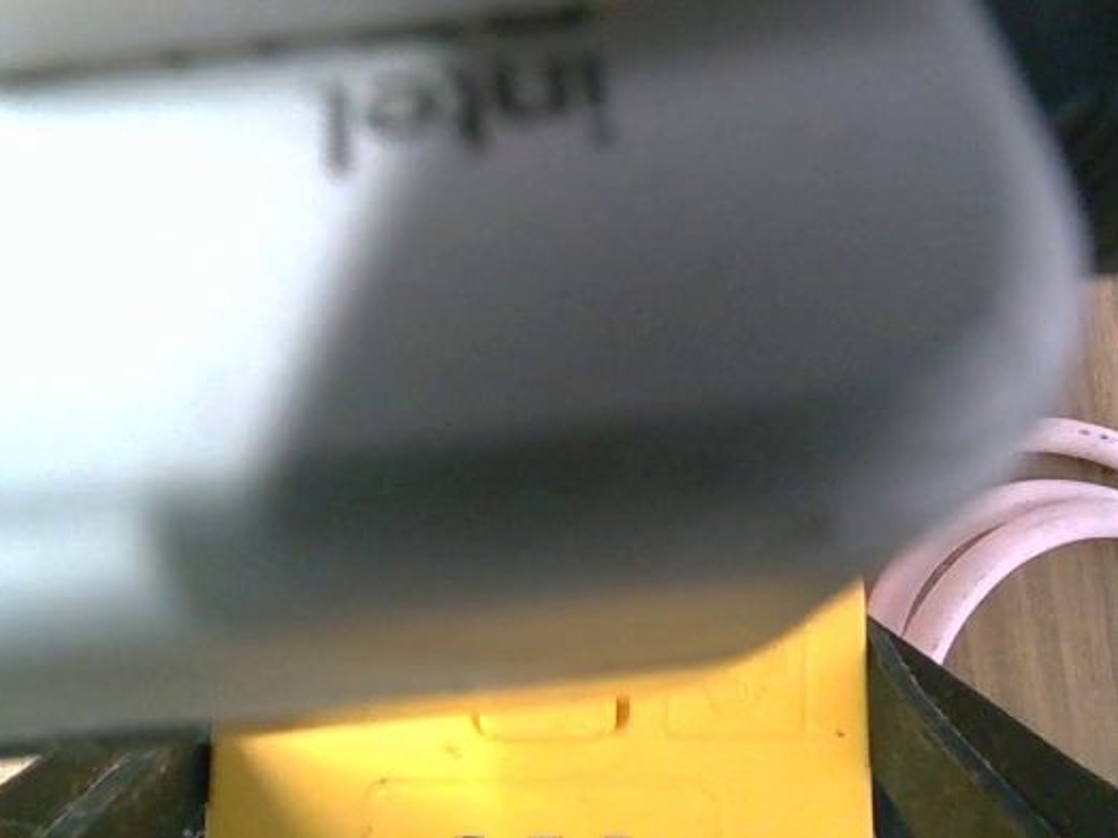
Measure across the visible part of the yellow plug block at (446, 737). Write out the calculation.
Real size ≈ 5.8 cm
Opposite edges: (220, 737), (865, 737)
Size in pixels = 865 − 220 = 645 px
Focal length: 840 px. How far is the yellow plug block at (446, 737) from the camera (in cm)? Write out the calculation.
Distance from the camera = focal length × real size / size in pixels = 840 × 5.8 / 645 = 7.6 cm
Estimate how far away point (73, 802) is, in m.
0.06
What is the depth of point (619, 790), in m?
0.07
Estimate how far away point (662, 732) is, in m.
0.07
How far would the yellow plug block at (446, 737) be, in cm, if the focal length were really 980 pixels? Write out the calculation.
Distance from the camera = focal length × real size / size in pixels = 980 × 5.8 / 645 = 8.8 cm
